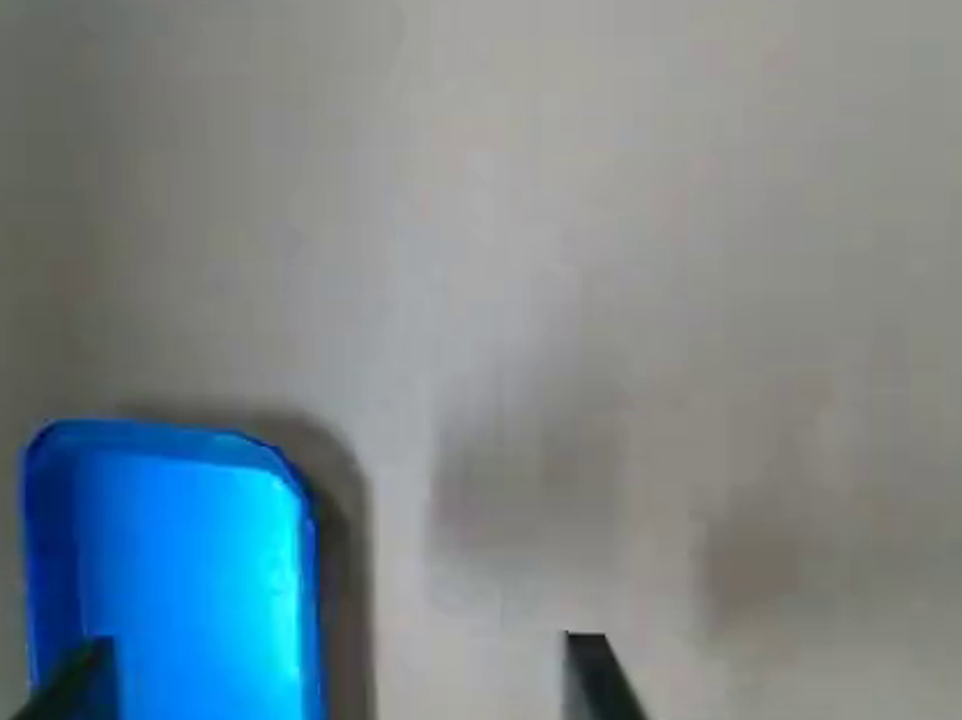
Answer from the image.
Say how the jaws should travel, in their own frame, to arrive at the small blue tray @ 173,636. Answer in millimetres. Move the gripper 47 mm to the left, 27 mm down and 64 mm forward.
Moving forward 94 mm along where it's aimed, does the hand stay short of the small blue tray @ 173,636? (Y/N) N
